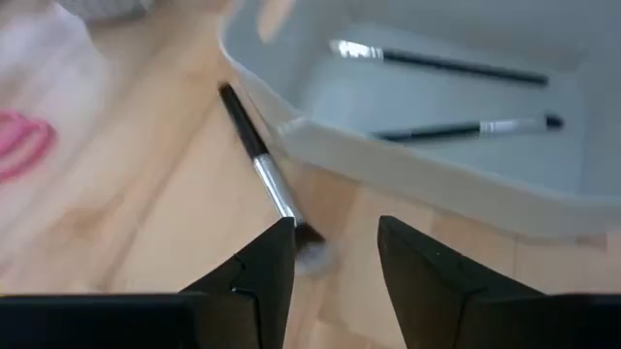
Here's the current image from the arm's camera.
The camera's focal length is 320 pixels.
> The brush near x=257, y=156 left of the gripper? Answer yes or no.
Yes.
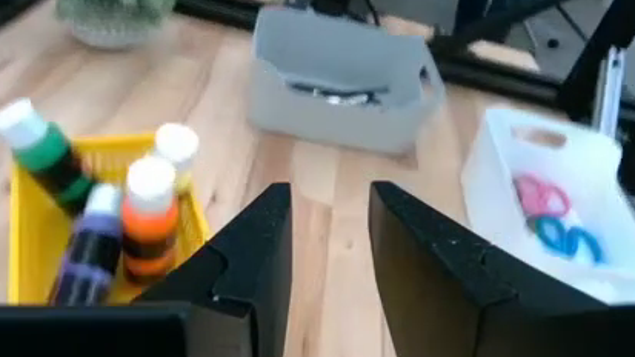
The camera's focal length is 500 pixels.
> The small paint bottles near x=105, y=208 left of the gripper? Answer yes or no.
Yes.
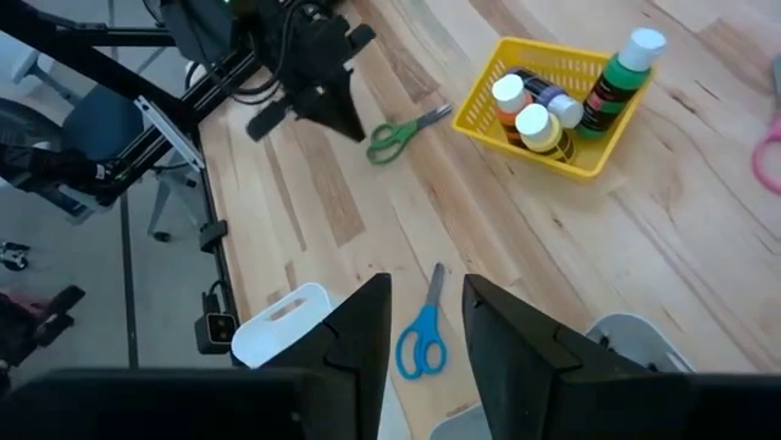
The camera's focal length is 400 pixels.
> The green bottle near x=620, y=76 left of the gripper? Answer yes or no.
No.
